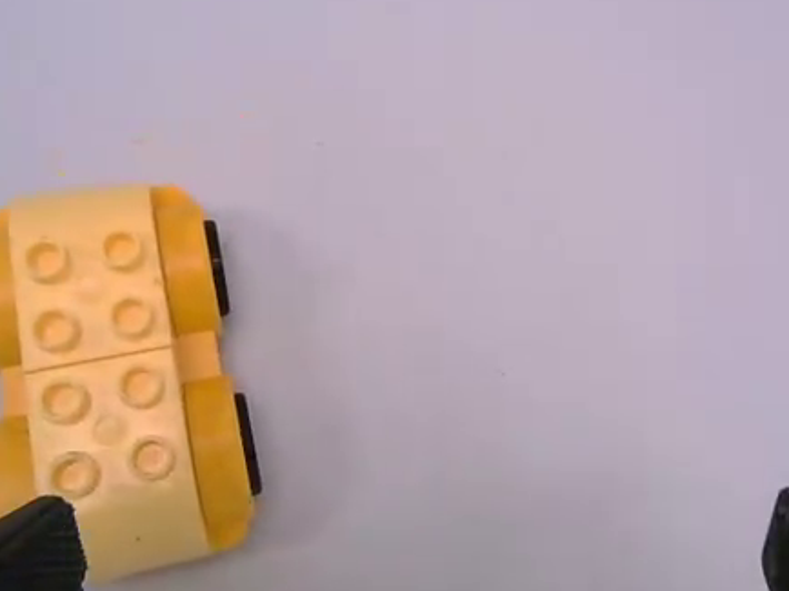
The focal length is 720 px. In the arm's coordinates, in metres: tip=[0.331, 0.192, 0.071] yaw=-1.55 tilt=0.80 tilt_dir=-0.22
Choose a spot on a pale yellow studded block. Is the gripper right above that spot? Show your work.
Pale yellow studded block: pixel (109, 431)
Where the gripper would land: (330, 518)
Gap right in the picture ≈ -0.053 m
Gap up in the picture ≈ 0.019 m
Picture right, in the arm's axes = (cos(yaw), sin(yaw)) = (cos(-1.55), sin(-1.55)) = (0.021, -1.000)
Picture up, in the arm's axes = (-sin(yaw), cos(yaw)) = (1.000, 0.021)
Move = gap right × picture right + gap up × picture up = -0.053 × (0.021, -1.000) + 0.019 × (1.000, 0.021) = (0.018, 0.053) m
New position = tip + move = (0.331, 0.192) + (0.018, 0.053) = (0.349, 0.245) m
Distance to move = √(0.018² + 0.053²) = 0.056 m
Lined up (within 0.02 m)? 0.056 ≥ 0.02, so no
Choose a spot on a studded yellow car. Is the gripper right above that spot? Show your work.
Studded yellow car: pixel (93, 290)
Where the gripper would land: (330, 518)
Gap right in the picture ≈ -0.060 m
Gap up in the picture ≈ 0.050 m
Picture right, in the arm's axes = (cos(yaw), sin(yaw)) = (cos(-1.55), sin(-1.55)) = (0.021, -1.000)
Picture up, in the arm's axes = (-sin(yaw), cos(yaw)) = (1.000, 0.021)
Move = gap right × picture right + gap up × picture up = -0.060 × (0.021, -1.000) + 0.050 × (1.000, 0.021) = (0.049, 0.061) m
New position = tip + move = (0.331, 0.192) + (0.049, 0.061) = (0.380, 0.253) m
Distance to move = √(0.049² + 0.061²) = 0.078 m
Lined up (within 0.02 m)? 0.078 ≥ 0.02, so no
